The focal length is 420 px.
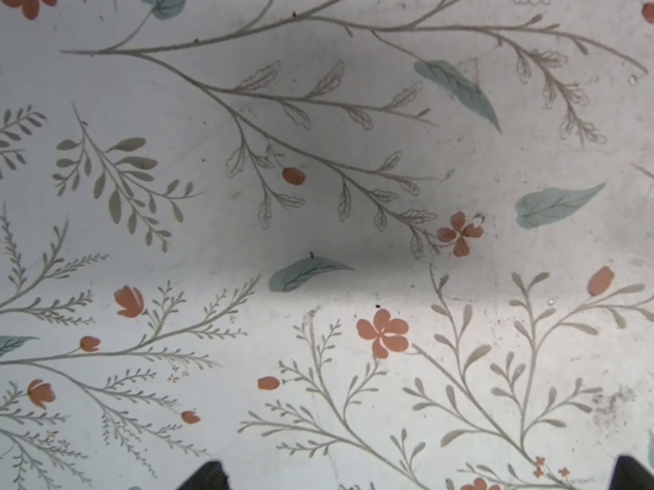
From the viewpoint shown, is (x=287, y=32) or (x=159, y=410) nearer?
(x=287, y=32)

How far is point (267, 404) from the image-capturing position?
180mm

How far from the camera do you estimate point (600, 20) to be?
4.77 inches

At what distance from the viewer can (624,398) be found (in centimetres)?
14.5

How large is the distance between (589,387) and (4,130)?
0.764ft

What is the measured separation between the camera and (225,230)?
16.7 cm

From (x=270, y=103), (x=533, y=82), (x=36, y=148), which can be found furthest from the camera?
(x=36, y=148)

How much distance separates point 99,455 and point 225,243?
0.11 m

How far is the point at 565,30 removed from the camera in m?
0.12

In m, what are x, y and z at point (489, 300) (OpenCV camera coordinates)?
(0.061, 0.019, 0.150)

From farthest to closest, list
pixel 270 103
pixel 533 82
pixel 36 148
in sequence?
1. pixel 36 148
2. pixel 270 103
3. pixel 533 82

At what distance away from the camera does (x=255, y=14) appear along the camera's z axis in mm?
147

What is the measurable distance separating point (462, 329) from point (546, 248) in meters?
0.04

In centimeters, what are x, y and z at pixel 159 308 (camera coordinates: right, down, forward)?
(-6.2, 2.3, 18.1)

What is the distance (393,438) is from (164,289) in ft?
0.34

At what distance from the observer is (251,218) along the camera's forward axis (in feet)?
0.54

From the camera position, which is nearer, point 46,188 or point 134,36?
point 134,36

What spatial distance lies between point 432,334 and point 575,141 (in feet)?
0.27

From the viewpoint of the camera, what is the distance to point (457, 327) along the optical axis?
0.15 meters

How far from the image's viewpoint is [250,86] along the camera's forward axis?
15.3cm

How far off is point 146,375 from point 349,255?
0.316ft

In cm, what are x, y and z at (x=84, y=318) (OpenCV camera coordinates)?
(-9.1, 2.7, 18.9)
